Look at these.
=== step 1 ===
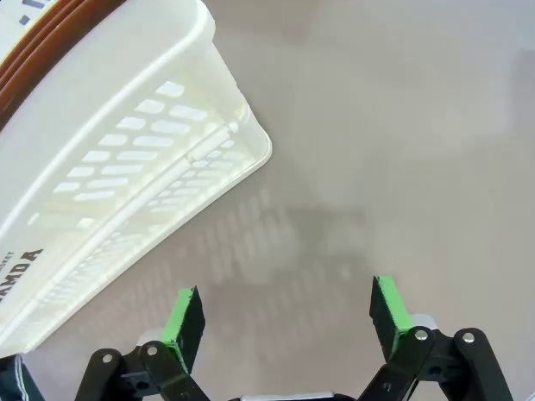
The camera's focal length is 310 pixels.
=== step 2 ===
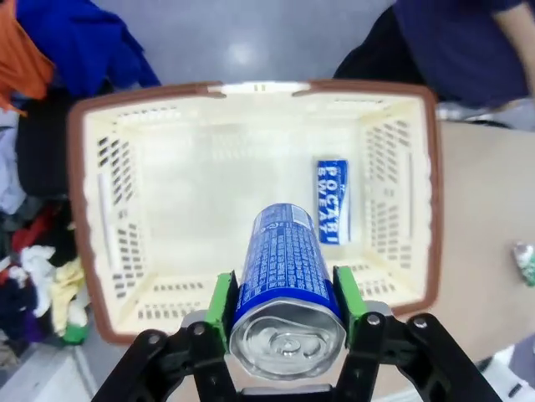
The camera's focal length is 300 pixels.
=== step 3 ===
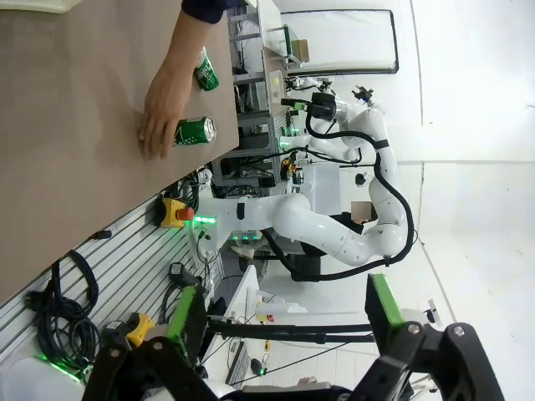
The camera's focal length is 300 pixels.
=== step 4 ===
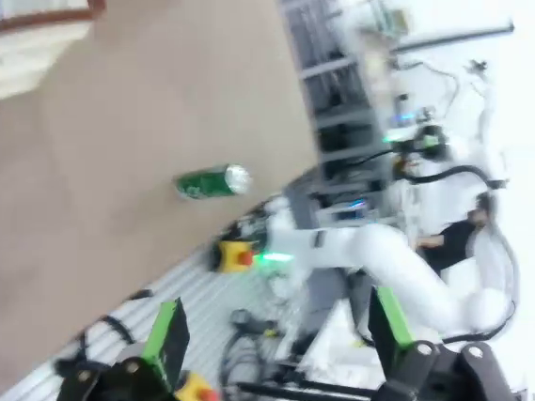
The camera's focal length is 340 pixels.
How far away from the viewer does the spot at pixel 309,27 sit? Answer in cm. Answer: 355.8 cm.
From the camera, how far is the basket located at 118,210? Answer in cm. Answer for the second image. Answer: 35.3 cm.
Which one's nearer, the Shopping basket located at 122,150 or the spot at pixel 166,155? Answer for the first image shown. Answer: The Shopping basket located at 122,150.
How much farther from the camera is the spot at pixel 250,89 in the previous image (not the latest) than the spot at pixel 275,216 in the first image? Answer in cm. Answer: 364.9 cm.
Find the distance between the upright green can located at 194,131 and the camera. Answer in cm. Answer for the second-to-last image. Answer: 54.4 cm.
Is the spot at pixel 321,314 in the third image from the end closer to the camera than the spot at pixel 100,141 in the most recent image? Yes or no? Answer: Yes.
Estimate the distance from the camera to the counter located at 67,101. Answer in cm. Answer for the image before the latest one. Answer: 35.5 cm.
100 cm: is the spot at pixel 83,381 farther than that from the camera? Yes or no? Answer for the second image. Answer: Yes.
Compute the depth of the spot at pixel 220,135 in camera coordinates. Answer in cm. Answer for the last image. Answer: 71.1 cm.
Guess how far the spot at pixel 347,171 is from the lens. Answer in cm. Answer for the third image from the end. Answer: 45.0 cm.
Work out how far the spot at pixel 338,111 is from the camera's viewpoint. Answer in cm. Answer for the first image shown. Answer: 25.6 cm.
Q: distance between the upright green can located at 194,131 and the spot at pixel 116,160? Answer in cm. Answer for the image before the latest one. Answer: 15.4 cm.
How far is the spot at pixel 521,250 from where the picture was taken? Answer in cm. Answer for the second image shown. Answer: 54.8 cm.
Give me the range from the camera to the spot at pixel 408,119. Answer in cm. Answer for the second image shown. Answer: 33.0 cm.
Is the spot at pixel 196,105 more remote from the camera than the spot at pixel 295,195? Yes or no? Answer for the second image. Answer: No.
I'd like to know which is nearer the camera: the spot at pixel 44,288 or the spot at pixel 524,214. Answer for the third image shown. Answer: The spot at pixel 44,288.
